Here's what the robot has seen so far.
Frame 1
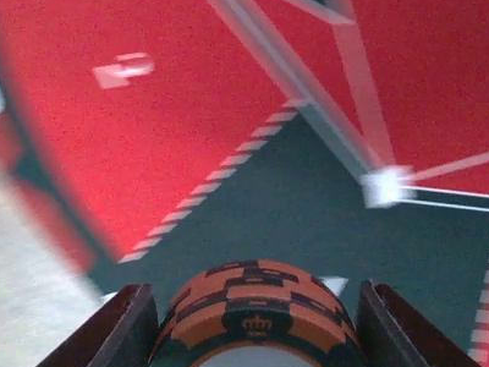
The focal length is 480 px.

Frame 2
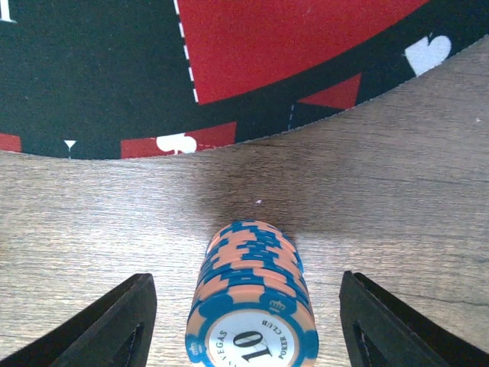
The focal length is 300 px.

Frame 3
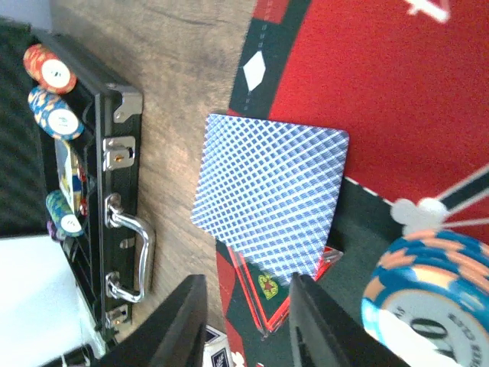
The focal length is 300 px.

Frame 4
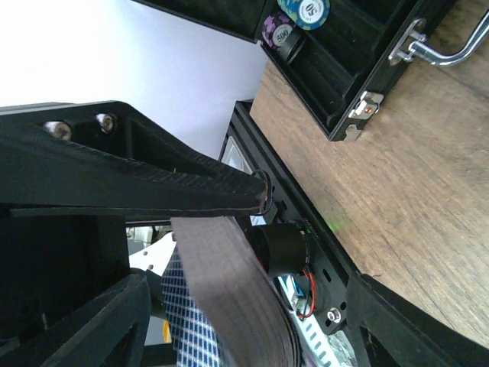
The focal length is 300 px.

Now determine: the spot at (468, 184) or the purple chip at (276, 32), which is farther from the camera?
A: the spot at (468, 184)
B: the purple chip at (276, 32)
B

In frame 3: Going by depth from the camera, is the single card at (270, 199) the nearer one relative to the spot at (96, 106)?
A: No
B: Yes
B

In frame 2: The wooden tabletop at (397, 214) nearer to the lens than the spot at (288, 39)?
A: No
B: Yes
A

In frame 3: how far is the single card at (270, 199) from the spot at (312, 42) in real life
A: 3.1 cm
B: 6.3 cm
B

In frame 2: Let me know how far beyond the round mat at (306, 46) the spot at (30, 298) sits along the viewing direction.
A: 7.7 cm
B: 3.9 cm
B

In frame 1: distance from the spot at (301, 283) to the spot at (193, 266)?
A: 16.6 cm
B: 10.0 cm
B

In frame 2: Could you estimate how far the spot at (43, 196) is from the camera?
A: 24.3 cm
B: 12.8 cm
B

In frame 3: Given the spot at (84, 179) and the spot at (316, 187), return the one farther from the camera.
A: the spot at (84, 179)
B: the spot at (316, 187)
A

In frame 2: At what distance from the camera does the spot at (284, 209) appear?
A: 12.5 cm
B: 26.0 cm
A

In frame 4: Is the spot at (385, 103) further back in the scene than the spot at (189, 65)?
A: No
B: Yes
A

